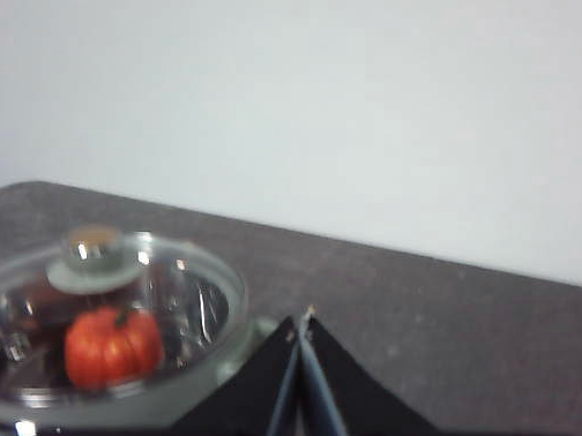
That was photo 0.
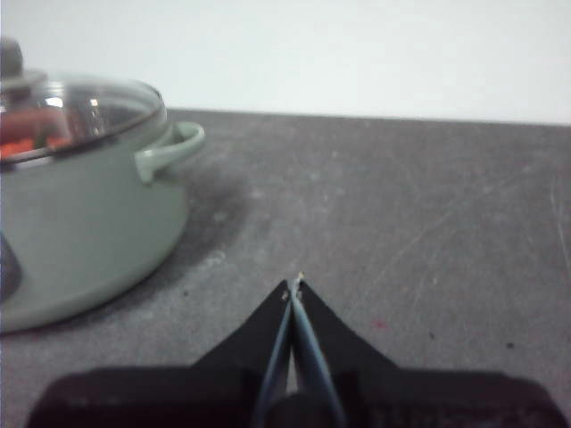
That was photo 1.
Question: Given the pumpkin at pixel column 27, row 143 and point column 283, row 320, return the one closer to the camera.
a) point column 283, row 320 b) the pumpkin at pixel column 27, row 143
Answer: a

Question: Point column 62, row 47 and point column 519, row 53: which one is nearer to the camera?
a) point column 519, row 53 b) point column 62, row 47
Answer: a

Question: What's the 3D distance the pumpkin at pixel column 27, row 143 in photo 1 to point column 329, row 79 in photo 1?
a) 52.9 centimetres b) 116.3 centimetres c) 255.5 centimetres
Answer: a

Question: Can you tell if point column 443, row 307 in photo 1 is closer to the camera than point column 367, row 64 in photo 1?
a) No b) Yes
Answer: b

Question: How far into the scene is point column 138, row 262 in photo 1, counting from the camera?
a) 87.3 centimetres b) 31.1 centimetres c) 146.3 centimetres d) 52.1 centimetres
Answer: b

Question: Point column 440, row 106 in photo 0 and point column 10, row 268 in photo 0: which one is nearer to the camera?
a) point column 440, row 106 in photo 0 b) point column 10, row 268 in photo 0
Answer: b

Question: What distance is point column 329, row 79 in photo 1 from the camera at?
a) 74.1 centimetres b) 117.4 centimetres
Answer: a

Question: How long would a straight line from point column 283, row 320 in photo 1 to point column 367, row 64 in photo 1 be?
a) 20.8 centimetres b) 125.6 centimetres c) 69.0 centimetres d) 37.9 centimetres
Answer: c

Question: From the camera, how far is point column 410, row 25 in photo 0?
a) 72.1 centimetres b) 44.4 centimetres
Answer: a

